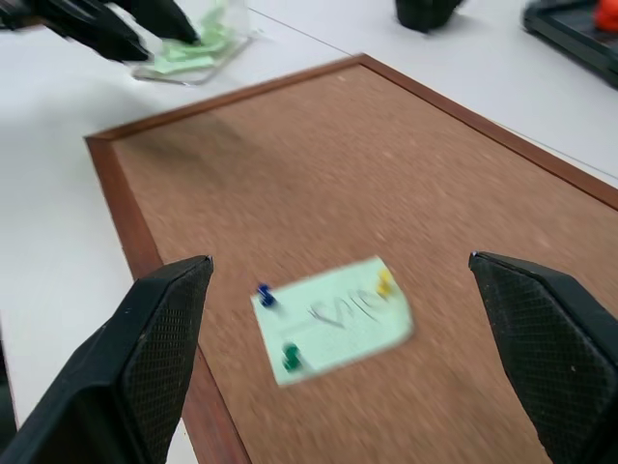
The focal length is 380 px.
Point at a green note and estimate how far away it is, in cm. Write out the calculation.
Position in the image: (331, 313)
Endpoints: (264, 342), (405, 296)
Apparent span = √((405 − 264)² + (342 − 296)²) = 148 px
Real span ≈ 7.5 cm
Depth = focal length × real span ÷ apparent span = 380 × 7.5 ÷ 148 = 19.3 cm
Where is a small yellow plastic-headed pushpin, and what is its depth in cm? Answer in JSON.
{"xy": [384, 285], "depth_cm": 20.1}
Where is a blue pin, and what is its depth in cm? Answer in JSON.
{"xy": [266, 300], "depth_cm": 19.4}
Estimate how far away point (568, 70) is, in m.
0.395
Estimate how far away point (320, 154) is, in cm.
28.8
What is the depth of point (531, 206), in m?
0.240
